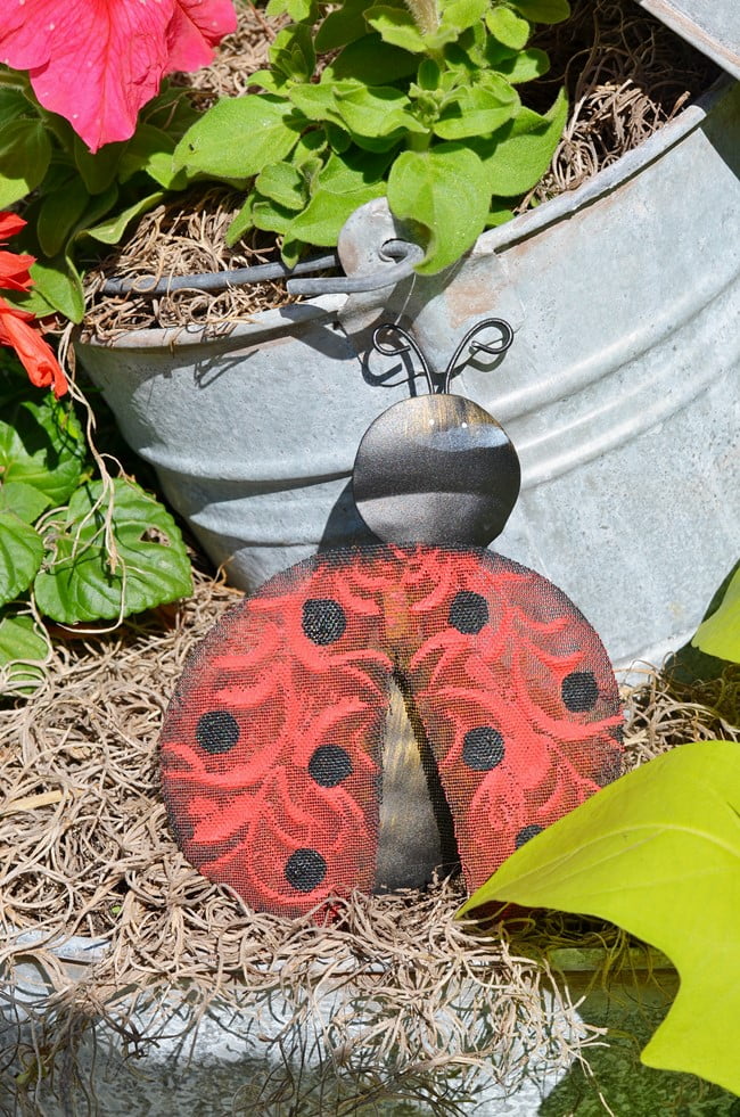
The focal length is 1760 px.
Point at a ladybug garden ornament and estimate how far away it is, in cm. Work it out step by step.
Pixel: (393, 680)
Edge pixels: (274, 908), (511, 334)
Apparent size = √((511 − 274)² + (908 − 334)²) = 621 px
Physical size ≈ 25.5 cm
Distance = focal length × physical size / apparent size = 1760 × 25.5 / 621 = 72.3 cm
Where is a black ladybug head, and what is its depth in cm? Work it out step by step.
Pixel: (436, 470)
Edge pixels: (356, 459), (518, 482)
Apparent size = √((518 − 356)² + (482 − 459)²) = 164 px
Physical size ≈ 6.7 cm
Distance = focal length × physical size / apparent size = 1760 × 6.7 / 164 = 71.9 cm
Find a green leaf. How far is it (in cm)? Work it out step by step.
Pixel: (97, 566)
Edge pixels: (37, 602), (174, 522)
Apparent size = √((174 − 37)² + (602 − 522)²) = 159 px
Physical size ≈ 7.6 cm
Distance = focal length × physical size / apparent size = 1760 × 7.6 / 159 = 84.1 cm
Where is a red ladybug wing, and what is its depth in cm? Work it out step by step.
Pixel: (281, 744)
Edge pixels: (261, 908), (305, 563)
Apparent size = √((305 − 261)² + (908 − 563)²) = 348 px
Physical size ≈ 14.3 cm
Distance = focal length × physical size / apparent size = 1760 × 14.3 / 348 = 72.3 cm
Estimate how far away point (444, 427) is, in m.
0.715
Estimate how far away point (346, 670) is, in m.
0.721
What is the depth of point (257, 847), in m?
0.715
